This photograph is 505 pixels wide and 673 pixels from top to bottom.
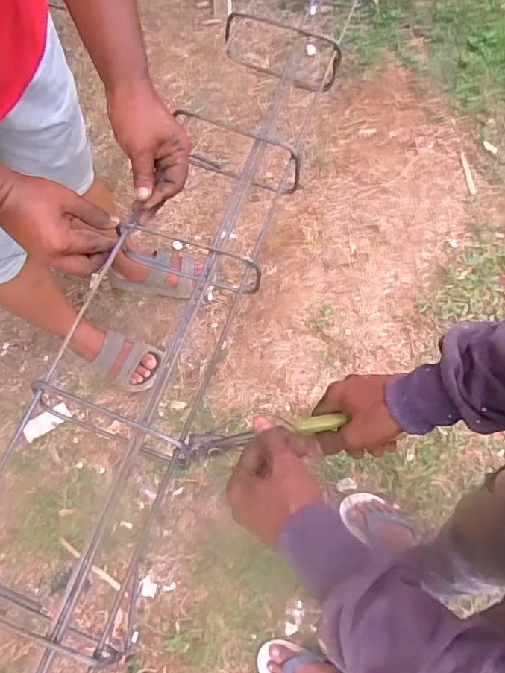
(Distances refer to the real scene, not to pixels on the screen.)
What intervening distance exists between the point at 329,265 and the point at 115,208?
646mm

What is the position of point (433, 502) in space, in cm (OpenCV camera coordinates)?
(40.9, 37.9, 117.6)

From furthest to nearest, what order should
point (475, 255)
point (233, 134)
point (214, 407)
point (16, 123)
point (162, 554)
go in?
point (233, 134) → point (475, 255) → point (214, 407) → point (162, 554) → point (16, 123)

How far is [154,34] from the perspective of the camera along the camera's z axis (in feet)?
5.865

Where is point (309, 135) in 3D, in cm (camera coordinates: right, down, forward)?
(16.9, -59.8, 154.2)

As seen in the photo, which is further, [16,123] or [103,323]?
[103,323]

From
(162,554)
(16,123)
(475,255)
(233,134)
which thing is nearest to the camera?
(16,123)

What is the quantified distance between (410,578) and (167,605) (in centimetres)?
91.6

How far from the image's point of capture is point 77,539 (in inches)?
45.30

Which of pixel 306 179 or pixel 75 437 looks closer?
pixel 75 437

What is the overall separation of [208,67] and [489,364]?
1585mm

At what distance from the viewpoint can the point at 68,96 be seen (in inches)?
32.12

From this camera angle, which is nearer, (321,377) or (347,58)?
(321,377)

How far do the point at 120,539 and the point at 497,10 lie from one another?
200.3 cm

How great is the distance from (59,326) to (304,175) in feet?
2.680

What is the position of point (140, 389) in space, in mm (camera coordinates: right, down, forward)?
(-279, 132, 1254)

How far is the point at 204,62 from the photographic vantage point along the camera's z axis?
5.526 ft

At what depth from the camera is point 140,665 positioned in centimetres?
105.0

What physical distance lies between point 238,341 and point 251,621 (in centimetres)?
63.8

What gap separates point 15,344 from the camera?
1343mm

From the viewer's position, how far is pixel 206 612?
1081 millimetres

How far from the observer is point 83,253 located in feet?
2.012

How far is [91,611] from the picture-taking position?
1.092 meters
